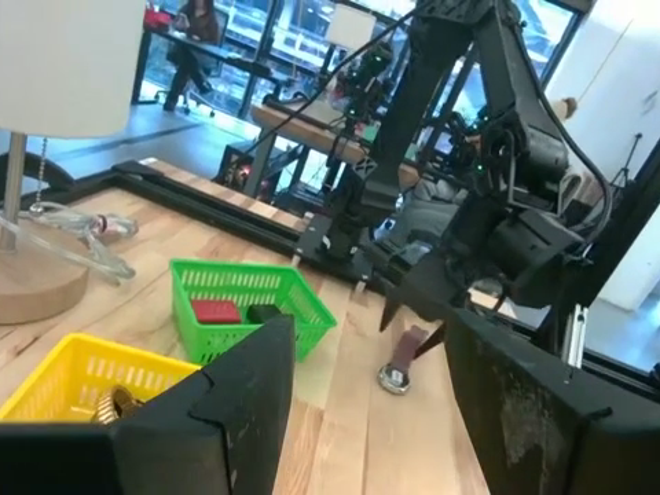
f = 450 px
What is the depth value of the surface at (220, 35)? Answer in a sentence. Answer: The camera is 376.7 cm from the surface at (220, 35).
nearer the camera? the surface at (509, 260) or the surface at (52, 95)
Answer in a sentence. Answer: The surface at (52, 95) is in front.
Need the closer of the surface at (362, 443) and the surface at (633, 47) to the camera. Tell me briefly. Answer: Looks like the surface at (362, 443).
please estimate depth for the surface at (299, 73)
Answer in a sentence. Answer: I'd say 368.8 cm.
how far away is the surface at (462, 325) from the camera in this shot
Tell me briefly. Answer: 9.7 cm.
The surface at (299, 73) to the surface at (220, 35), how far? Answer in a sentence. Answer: The distance is about 76.0 cm.
